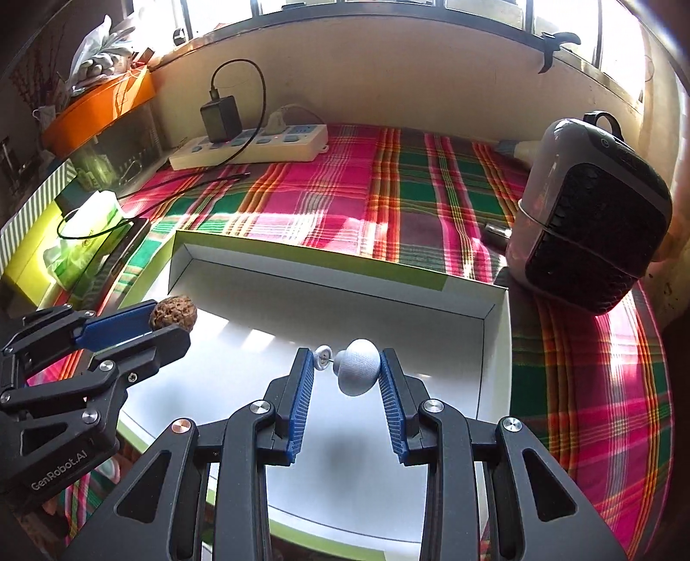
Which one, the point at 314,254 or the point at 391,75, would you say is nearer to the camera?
the point at 314,254

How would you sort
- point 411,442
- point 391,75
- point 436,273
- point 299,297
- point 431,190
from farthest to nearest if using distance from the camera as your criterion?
1. point 391,75
2. point 431,190
3. point 299,297
4. point 436,273
5. point 411,442

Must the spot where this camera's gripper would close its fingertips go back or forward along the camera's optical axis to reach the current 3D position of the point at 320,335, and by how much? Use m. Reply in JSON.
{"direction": "forward", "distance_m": 0.031}

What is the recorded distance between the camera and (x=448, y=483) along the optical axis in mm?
47

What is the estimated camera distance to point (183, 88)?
32.2 centimetres

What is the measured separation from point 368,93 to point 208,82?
288 mm

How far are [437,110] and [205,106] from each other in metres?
0.340

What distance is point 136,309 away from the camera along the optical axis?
115 mm

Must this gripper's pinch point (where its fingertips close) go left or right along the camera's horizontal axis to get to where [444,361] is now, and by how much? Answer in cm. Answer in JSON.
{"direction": "right", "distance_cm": 5.9}

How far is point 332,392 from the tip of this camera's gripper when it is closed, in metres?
0.024

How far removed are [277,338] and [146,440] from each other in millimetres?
120

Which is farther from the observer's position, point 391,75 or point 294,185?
point 391,75

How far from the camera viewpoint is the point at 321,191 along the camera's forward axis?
0.255m

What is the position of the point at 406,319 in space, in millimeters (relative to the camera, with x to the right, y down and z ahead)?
(40, 19, 162)

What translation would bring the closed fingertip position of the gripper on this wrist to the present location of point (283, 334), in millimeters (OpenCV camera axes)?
(-38, -8, 32)

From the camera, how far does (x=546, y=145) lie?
0.105m

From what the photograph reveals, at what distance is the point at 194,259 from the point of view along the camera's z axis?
0.205m

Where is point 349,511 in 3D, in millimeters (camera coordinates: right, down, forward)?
(4, 113, 100)

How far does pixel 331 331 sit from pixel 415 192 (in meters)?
0.173

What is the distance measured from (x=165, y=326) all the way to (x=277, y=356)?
6.8 cm

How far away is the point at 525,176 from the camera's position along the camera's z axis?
0.899ft

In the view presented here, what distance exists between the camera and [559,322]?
0.499ft

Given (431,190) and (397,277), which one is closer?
(397,277)

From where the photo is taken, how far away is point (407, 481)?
107 mm

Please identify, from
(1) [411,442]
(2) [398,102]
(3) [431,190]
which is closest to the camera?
(1) [411,442]

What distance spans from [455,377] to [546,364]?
7.3 cm

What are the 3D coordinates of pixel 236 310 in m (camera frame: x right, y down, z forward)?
(-0.073, 0.015, 0.173)
